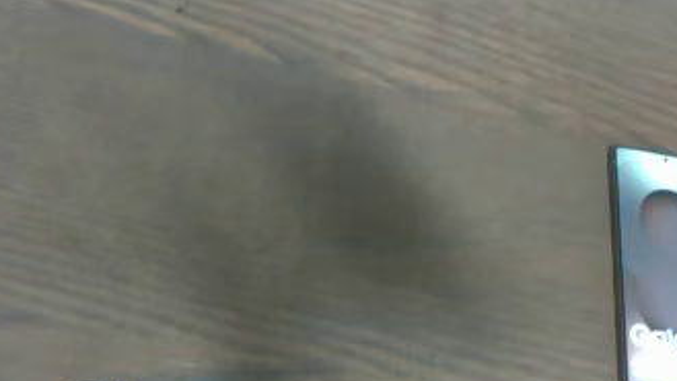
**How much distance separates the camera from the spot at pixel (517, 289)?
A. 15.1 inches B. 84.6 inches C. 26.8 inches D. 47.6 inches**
A. 15.1 inches

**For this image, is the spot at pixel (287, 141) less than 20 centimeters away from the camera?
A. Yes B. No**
B. No

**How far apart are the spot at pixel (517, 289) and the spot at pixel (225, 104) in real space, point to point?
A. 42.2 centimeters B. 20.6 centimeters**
B. 20.6 centimeters

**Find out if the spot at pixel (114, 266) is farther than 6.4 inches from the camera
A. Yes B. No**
A. Yes

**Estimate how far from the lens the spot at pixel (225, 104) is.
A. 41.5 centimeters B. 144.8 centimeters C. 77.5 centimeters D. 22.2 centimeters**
A. 41.5 centimeters

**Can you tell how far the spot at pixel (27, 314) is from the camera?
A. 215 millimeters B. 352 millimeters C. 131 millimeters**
B. 352 millimeters

